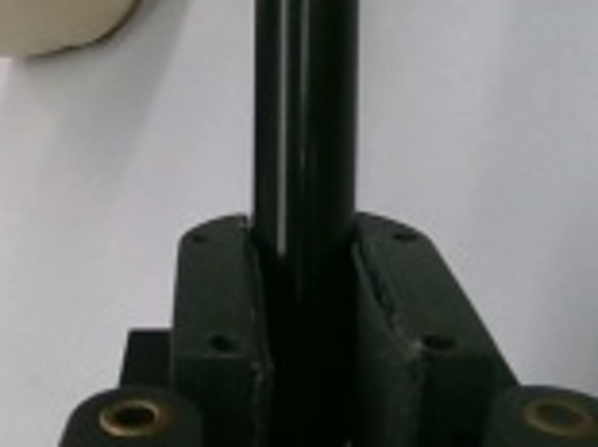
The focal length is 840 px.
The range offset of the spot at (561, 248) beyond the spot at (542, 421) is three inches.
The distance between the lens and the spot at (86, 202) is ten inches.
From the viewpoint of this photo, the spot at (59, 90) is eleven inches away.
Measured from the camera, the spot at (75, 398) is eight inches away.
